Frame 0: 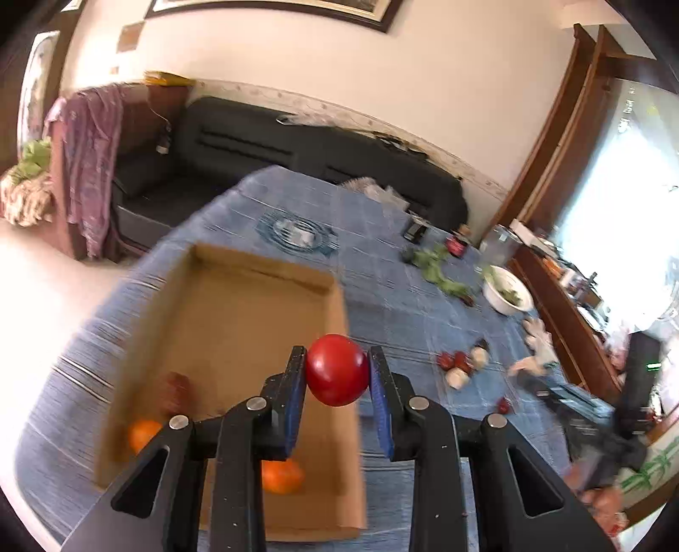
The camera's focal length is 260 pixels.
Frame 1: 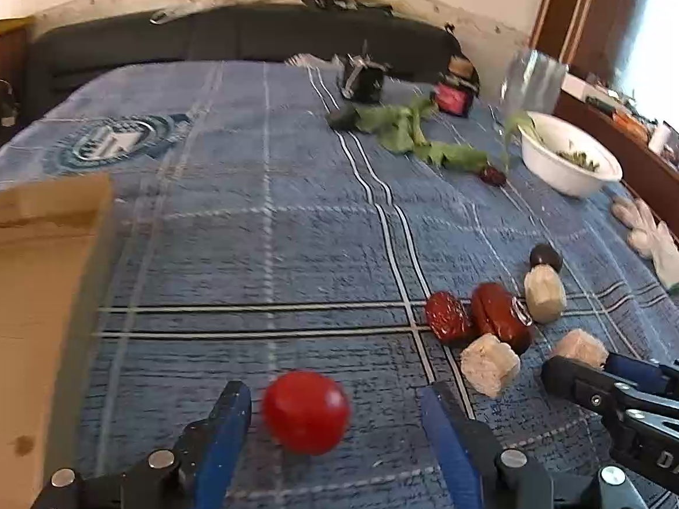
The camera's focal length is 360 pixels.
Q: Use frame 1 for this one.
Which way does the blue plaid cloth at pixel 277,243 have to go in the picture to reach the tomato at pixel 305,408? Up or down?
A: down
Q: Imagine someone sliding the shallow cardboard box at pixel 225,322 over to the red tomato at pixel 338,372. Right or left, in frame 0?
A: right
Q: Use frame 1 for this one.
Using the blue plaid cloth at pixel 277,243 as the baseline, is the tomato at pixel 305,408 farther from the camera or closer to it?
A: closer
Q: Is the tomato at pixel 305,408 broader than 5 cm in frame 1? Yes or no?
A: No.
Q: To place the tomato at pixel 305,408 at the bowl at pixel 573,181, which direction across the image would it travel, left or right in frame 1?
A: right
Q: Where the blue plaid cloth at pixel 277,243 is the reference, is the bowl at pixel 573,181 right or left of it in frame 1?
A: right
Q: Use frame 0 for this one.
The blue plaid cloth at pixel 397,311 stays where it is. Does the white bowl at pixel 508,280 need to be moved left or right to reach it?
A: left
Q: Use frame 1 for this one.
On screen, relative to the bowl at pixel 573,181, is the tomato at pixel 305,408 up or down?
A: down
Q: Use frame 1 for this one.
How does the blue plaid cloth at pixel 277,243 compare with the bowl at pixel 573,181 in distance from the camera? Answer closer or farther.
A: closer
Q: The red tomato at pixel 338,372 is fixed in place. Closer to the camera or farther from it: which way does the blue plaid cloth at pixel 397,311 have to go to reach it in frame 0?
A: closer
